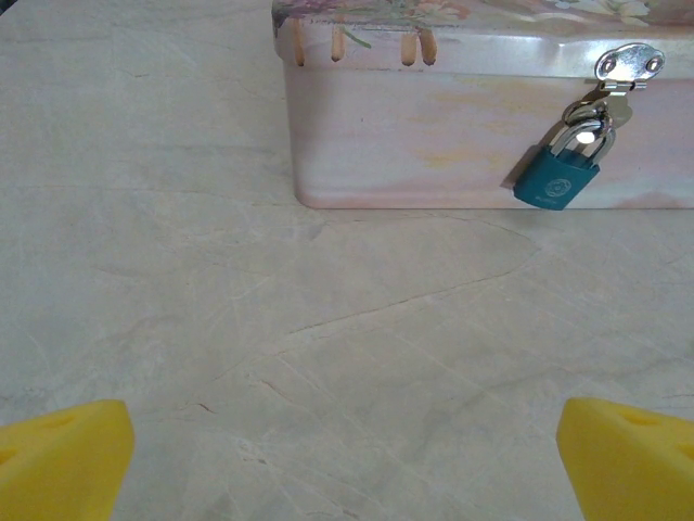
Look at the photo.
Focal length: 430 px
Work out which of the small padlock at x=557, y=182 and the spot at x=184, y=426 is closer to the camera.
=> The spot at x=184, y=426.
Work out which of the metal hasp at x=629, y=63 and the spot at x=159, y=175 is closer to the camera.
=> The metal hasp at x=629, y=63.
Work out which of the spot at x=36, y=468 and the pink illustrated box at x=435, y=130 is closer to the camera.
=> The spot at x=36, y=468.
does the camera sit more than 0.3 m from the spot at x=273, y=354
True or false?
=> false
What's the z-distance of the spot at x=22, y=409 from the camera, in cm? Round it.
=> Roughly 15 cm.
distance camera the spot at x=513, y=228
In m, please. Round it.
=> Maybe 0.20 m.
